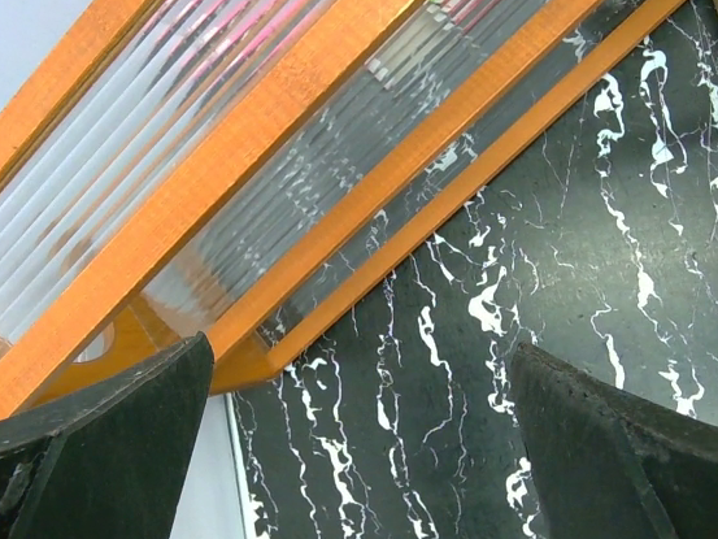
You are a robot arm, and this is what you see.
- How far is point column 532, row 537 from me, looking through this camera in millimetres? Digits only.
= 407
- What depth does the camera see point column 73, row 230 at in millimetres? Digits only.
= 215
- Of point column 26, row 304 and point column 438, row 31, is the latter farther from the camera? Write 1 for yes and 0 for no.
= 1
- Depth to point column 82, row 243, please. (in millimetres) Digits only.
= 210
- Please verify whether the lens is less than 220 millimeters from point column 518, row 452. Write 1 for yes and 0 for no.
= 0
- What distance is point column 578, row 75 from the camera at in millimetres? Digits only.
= 408
